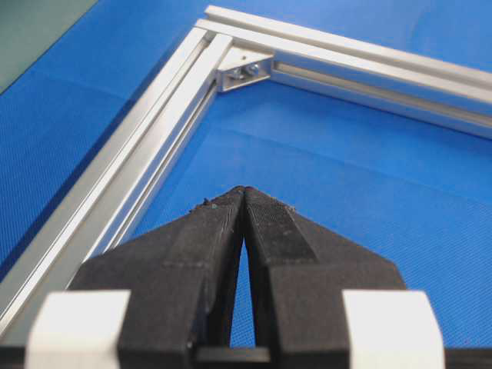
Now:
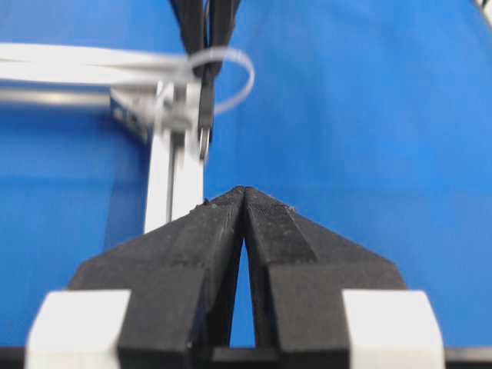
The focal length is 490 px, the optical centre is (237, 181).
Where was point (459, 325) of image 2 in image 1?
out of view
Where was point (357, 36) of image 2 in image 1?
out of view
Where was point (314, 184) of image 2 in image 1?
out of view
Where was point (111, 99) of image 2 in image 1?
out of view
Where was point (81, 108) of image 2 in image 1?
[491, 132]
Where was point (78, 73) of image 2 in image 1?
out of view
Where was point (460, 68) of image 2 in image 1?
out of view
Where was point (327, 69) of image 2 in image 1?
out of view
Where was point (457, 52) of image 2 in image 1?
out of view
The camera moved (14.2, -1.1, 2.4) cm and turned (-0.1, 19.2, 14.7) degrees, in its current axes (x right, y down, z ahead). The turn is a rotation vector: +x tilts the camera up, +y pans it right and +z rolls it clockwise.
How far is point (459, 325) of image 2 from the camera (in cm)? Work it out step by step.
Match in image 1: out of view, so can't triangulate
Depth ≈ 25.7 cm
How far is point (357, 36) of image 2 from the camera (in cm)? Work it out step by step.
Match in image 1: out of view, so can't triangulate
Depth ≈ 42.2 cm
